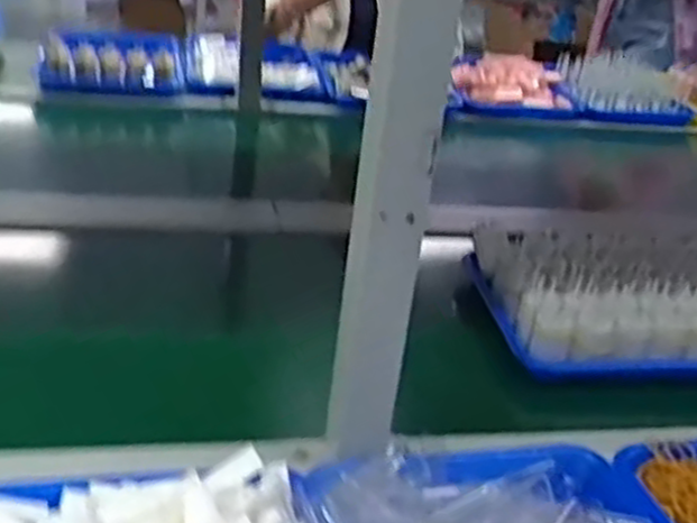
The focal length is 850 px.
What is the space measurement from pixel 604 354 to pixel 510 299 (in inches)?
4.59

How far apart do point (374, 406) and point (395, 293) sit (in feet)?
0.323

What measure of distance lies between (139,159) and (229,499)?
95.9 cm

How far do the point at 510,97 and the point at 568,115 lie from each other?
122 millimetres

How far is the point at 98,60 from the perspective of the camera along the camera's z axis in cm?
135.4

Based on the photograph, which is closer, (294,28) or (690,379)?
(690,379)

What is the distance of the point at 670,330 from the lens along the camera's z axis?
828 millimetres

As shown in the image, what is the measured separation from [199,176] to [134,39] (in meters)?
0.240

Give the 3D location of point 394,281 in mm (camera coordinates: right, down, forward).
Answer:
(32, 14, 589)

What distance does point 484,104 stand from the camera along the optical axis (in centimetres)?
149.9

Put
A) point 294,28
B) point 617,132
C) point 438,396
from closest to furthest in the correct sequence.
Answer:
point 438,396, point 617,132, point 294,28

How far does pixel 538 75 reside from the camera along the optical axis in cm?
166.6

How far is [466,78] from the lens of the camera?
63.40 inches

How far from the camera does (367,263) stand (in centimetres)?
59.3

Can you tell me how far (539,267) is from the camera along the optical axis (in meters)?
0.888

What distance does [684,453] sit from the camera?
69.6 cm

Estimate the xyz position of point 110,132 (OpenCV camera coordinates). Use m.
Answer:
(-0.389, -0.210, 1.400)

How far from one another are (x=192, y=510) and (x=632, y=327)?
487 mm

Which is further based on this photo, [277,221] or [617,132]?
[617,132]

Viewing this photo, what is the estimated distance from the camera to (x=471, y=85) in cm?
158.7

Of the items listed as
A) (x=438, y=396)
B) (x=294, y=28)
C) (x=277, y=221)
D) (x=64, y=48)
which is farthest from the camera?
(x=294, y=28)

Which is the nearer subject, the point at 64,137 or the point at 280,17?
the point at 64,137

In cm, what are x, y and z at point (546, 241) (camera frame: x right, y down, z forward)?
(22.2, -2.2, 95.8)
